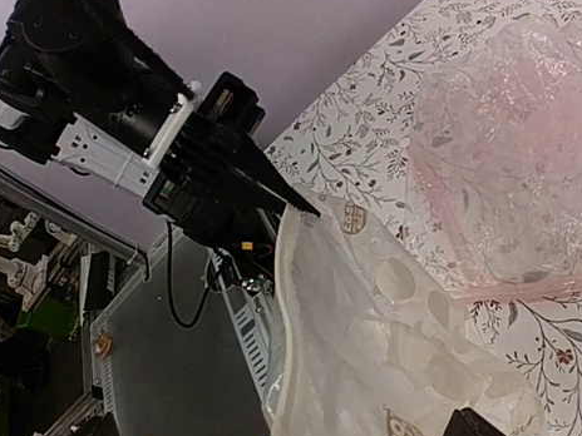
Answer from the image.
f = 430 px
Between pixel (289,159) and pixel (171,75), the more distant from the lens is pixel (289,159).
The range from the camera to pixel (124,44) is 22.4 cm.
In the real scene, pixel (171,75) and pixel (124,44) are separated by 4.8 cm, point to point.
